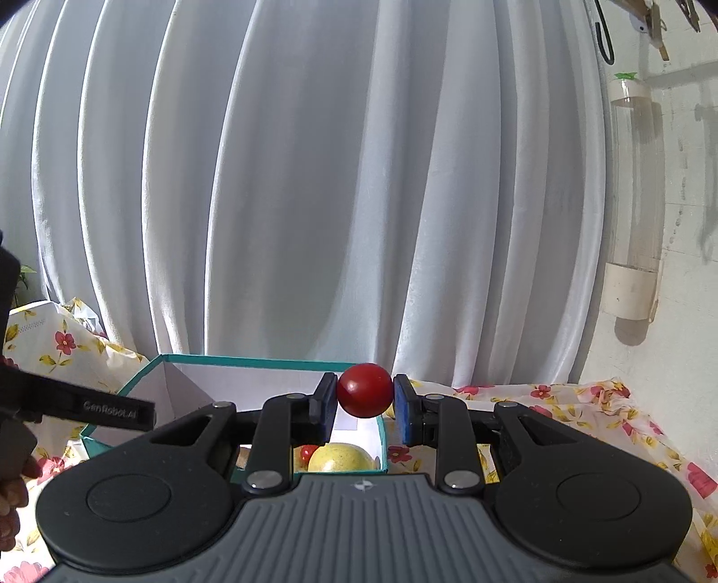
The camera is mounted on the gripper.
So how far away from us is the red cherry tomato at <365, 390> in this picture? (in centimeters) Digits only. 13.0
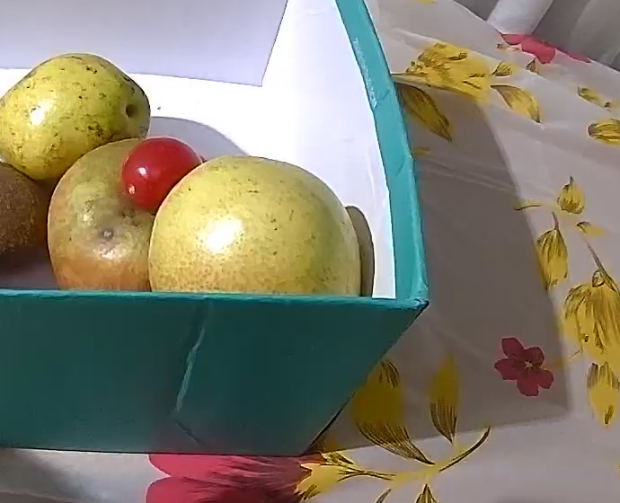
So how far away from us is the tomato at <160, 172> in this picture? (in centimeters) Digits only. 20.5
